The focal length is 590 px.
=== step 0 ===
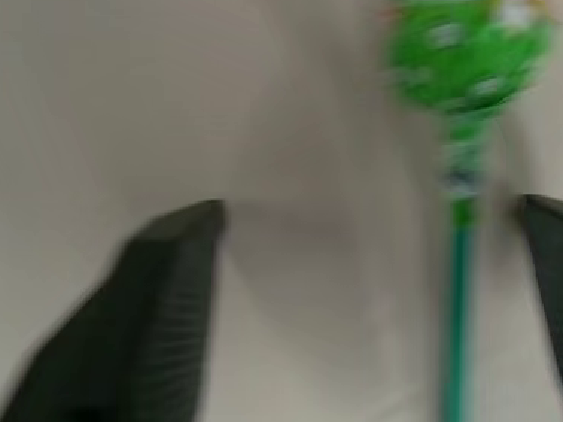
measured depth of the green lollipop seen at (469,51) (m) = 0.079
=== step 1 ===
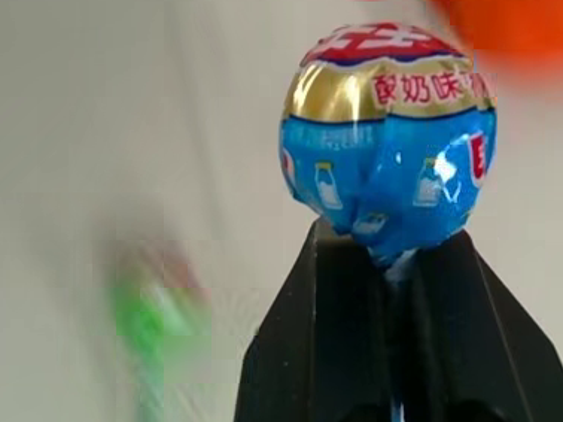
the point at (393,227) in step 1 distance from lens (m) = 0.070
